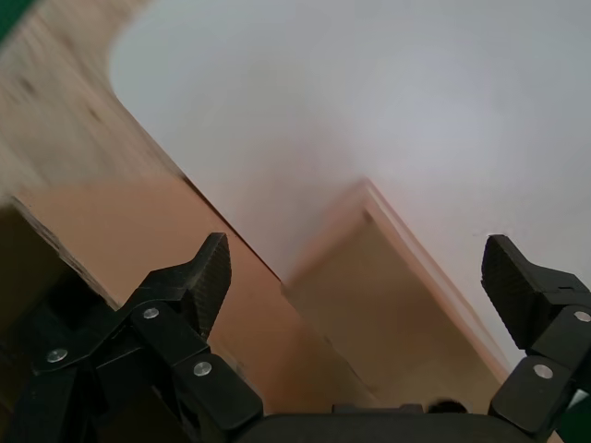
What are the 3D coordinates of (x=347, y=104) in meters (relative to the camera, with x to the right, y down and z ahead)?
(0.049, -0.108, 0.368)

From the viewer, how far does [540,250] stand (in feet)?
1.291

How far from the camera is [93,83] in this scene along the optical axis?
1.271 ft

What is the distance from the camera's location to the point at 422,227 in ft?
1.297

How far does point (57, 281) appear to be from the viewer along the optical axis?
0.431 meters

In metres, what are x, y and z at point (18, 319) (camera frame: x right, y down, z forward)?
(-0.289, 0.104, 0.447)

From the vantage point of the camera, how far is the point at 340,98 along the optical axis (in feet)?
1.205

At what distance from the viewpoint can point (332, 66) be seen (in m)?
0.360

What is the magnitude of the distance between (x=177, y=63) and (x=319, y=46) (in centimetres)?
13.0

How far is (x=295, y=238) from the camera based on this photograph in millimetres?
407

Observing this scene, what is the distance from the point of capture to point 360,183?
389 mm

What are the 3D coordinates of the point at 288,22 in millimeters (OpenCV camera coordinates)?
(-5, -175, 356)

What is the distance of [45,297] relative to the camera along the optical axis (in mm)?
444
